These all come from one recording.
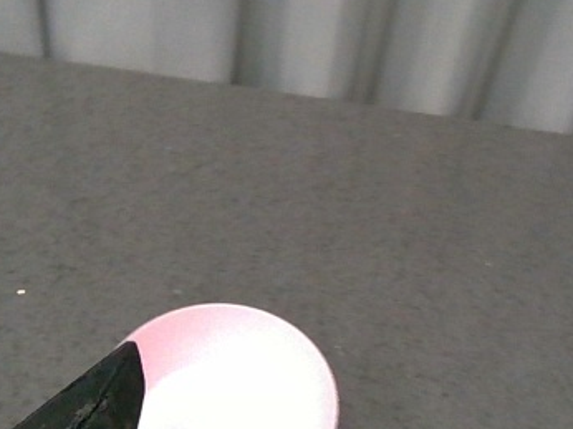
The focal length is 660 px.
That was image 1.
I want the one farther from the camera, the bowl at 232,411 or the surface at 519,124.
The surface at 519,124.
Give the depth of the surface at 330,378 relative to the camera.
35.4 cm.
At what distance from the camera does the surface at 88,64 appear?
65.0 cm.
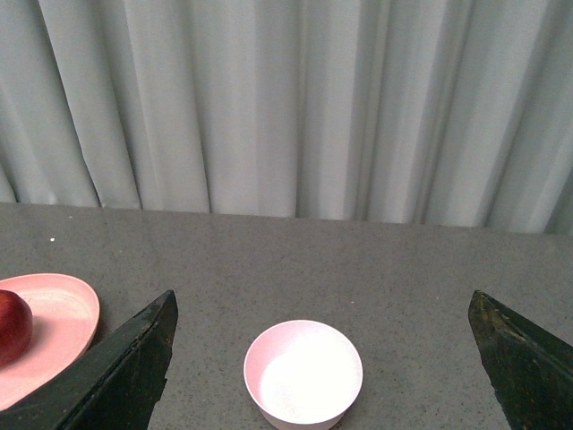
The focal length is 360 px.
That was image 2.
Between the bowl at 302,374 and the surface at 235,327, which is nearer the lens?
The bowl at 302,374.
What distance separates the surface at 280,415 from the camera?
36.8 cm.
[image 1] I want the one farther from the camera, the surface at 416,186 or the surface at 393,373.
The surface at 416,186.
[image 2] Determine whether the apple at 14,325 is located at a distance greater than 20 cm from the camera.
Yes.
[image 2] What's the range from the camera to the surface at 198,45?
57.7 cm.
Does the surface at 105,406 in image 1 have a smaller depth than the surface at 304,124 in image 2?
Yes.
